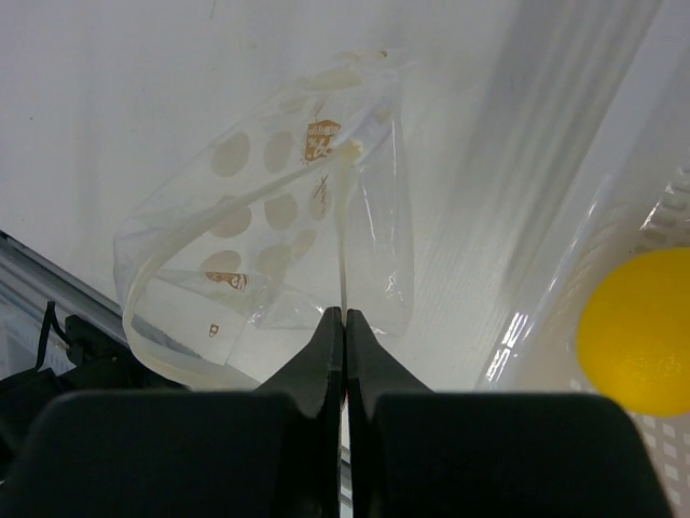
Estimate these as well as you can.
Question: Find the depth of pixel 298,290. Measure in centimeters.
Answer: about 35.9 cm

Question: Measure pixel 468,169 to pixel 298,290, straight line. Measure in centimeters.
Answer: about 17.2 cm

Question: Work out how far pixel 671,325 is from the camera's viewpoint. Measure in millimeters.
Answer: about 185 mm

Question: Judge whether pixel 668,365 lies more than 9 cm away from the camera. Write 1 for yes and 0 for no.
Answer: 1

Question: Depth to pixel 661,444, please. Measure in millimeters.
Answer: about 230 mm

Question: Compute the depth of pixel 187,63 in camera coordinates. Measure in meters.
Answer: about 0.341 m

